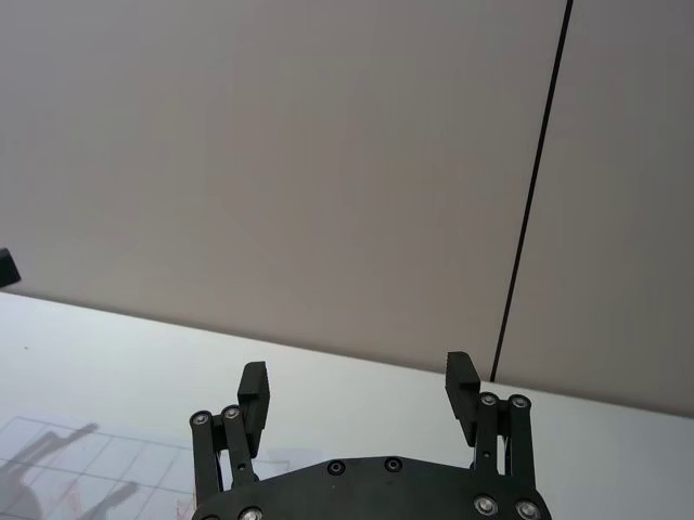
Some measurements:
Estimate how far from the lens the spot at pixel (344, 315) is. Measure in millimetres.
501
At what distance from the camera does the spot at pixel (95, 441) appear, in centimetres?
36.2
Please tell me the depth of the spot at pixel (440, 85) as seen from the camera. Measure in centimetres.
39.6
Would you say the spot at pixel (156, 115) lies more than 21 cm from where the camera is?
Yes
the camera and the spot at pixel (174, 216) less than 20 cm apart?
No
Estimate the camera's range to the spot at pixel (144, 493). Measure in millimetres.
326
